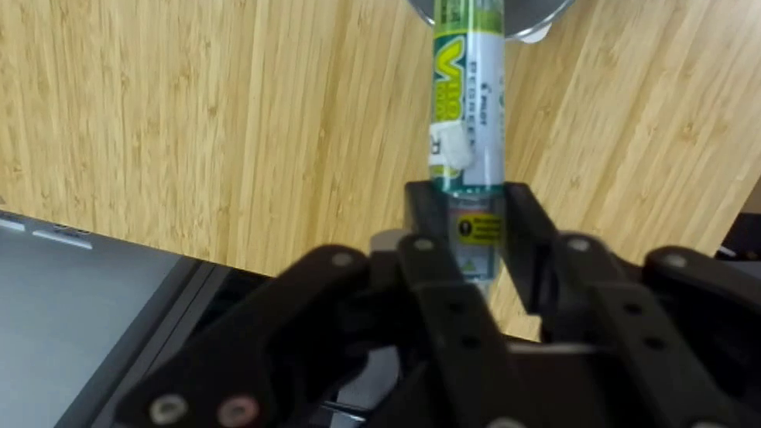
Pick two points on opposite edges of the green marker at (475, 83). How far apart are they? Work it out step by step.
Physical size ≈ 2.2 cm
Edge pixels: (432, 83), (504, 84)
Size in the image = sqrt((504 - 432)^2 + (84 - 83)^2) = 72 px
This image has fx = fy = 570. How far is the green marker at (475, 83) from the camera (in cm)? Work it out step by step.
Depth = focal length * physical size / size in the image = 570 * 2.2 / 72 = 17.4 cm
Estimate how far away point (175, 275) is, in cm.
106.0
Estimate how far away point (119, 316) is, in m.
0.959
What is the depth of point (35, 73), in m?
0.447
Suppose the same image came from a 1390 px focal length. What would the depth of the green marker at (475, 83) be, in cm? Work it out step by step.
Depth = focal length * physical size / size in the image = 1390 * 2.2 / 72 = 42.5 cm
